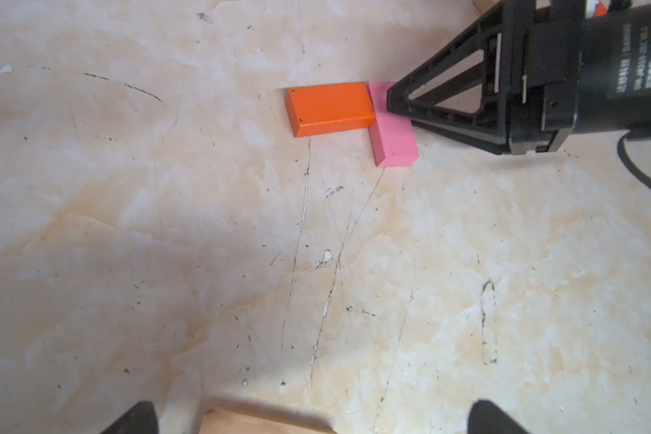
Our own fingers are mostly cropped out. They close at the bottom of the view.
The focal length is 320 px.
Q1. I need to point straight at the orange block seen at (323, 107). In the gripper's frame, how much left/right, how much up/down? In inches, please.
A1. right: 0.4 inches, then up: 2.5 inches

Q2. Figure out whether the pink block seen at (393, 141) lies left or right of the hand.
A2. right

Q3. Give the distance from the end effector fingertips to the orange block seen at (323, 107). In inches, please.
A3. ~7.4 inches

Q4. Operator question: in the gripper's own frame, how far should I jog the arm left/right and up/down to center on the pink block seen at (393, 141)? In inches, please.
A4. right: 2.4 inches, then up: 1.6 inches

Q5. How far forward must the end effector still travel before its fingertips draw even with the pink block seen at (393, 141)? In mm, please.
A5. ~176 millimetres

